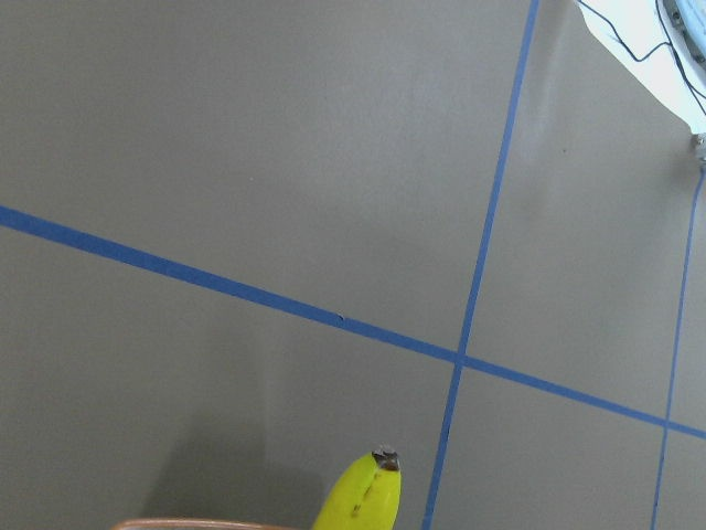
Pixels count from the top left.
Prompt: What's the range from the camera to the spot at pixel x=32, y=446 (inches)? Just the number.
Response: 11.2

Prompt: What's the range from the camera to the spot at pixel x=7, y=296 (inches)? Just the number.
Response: 11.0

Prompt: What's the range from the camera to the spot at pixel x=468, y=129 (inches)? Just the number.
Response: 18.8

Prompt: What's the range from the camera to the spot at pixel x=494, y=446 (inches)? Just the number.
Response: 19.4

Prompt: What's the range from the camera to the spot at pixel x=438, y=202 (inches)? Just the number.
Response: 17.9

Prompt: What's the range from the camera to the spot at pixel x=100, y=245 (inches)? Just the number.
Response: 12.0

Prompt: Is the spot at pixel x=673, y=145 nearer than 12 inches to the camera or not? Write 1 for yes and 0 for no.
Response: 0

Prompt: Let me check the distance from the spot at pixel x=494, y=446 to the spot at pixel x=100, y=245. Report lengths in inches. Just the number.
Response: 15.3

